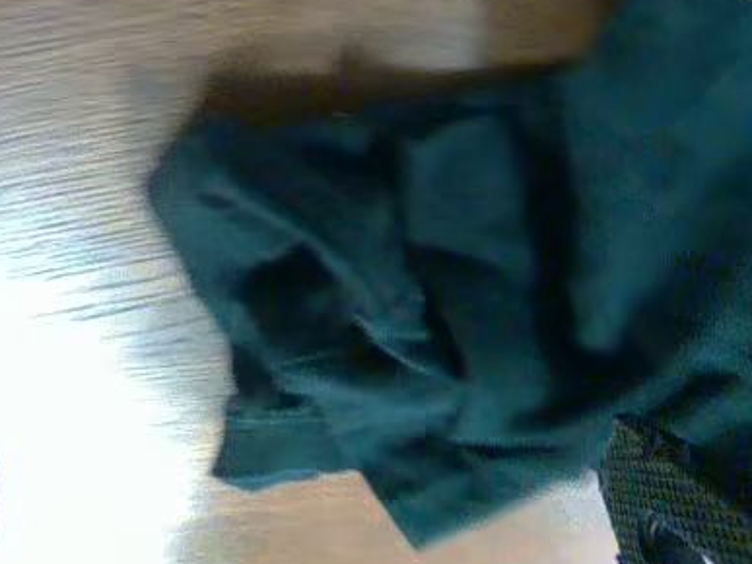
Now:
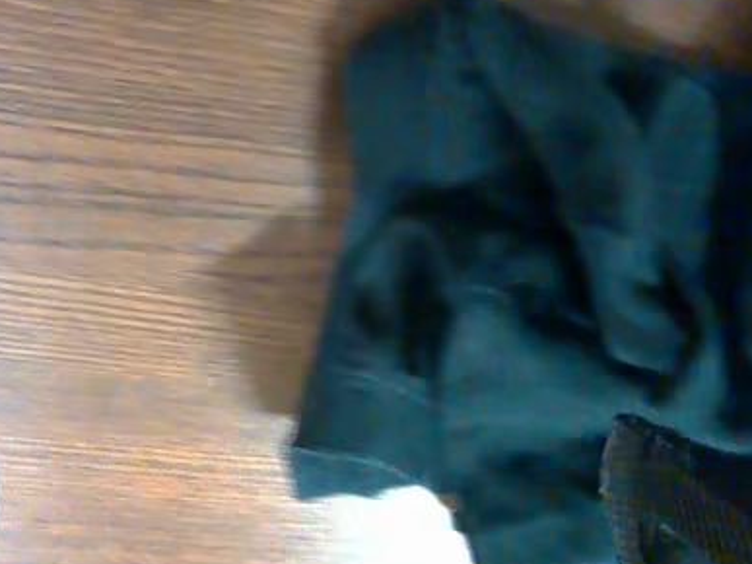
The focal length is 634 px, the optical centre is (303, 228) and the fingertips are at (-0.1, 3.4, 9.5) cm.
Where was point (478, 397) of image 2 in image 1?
[348, 413]
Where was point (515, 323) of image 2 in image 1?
[348, 363]
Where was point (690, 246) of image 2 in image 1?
[512, 256]
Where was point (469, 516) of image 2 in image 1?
[378, 490]
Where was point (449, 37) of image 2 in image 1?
[184, 181]
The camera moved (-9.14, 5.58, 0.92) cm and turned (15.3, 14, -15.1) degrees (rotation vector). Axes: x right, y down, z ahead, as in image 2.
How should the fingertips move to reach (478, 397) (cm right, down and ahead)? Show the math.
Match in image 1: (348, 413)
Lens distortion: small
Corrected for the turn = (348, 413) rotated by (-15.3, -14, 15.1) degrees = (106, 608)
Shift in x = 106 - 478 = -372 px
Pixels from centre = 106 - 303 = -197 px
Depth = (focal length × move right - pixels from centre × move ahead) / shift = (634 × (-9.14) - (-197) × 0.92) / (-372) = (-5794.76 - (-181.24)) / (-372) = -5613.52 / (-372) = 15.1 cm
Right of the camera = (x - centre x) × depth / focal length = (478 - 303) × 15.1 / 634 = 4.2 cm
Down from the camera = (y - centre y) × depth / focal length = (397 - 228) × 15.1 / 634 = 4.0 cm
Offset = (right, down, depth) - fingertips = (4.2, 4.0, 15.1) - (-0.1, 3.4, 9.5) = (4.3, 0.6, 5.6) cm
Between the fingers? no
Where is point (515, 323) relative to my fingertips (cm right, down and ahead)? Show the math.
Match in image 1: (348, 363)
Lens distortion: small
Corrected for the turn = (348, 363) rotated by (-15.3, -14, 15.1) degrees = (123, 546)
Shift in x = 123 - 515 = -392 px
Pixels from centre = 123 - 303 = -180 px
Depth = (focal length × move right - pixels from centre × move ahead) / shift = (634 × (-9.14) - (-180) × 0.92) / (-392) = (-5794.76 - (-165.6)) / (-392) = -5629.16 / (-392) = 14.4 cm
Right of the camera = (x - centre x) × depth / focal length = (515 - 303) × 14.4 / 634 = 4.8 cm
Down from the camera = (y - centre y) × depth / focal length = (323 - 228) × 14.4 / 634 = 2.2 cm
Offset = (right, down, depth) - fingertips = (4.8, 2.2, 14.4) - (-0.1, 3.4, 9.5) = (4.9, -1.2, 4.9) cm
Between the fingers? no
